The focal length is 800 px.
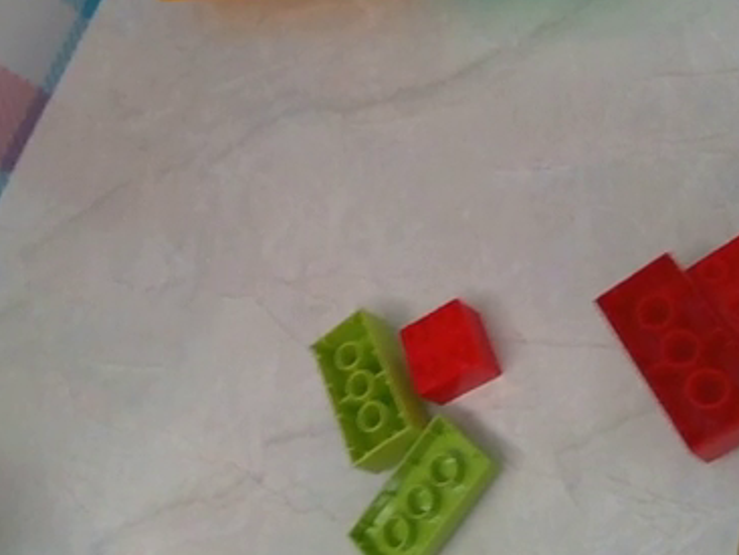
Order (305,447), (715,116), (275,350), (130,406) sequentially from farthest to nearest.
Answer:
(130,406)
(275,350)
(305,447)
(715,116)

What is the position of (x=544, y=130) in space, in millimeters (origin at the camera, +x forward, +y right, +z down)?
(364, 80, -68)

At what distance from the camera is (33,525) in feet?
1.579

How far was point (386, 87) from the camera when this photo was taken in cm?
43.7

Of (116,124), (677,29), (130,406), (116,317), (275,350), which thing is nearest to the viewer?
(677,29)

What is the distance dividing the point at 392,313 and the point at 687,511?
153 mm

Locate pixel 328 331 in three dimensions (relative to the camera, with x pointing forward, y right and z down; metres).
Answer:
(0.397, -0.021, 0.027)

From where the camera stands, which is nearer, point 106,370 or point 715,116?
point 715,116

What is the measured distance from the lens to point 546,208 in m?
0.349

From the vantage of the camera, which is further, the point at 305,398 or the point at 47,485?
the point at 47,485

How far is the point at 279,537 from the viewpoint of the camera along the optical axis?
1.212ft

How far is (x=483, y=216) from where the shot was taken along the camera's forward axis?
36.6cm

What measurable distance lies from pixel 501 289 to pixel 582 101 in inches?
3.66

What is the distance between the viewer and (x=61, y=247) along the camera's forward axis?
58.4cm

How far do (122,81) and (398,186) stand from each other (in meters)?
0.327

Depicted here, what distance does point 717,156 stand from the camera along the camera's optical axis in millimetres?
311

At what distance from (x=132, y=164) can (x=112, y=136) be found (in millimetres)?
52

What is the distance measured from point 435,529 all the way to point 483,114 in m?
0.195

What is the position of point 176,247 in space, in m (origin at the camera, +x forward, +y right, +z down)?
(0.498, -0.123, -0.019)

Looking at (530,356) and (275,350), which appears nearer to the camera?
(530,356)

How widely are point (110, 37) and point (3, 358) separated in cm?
28.9

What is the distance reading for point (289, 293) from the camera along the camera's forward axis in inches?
16.64

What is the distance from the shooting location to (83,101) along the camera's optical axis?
652 mm
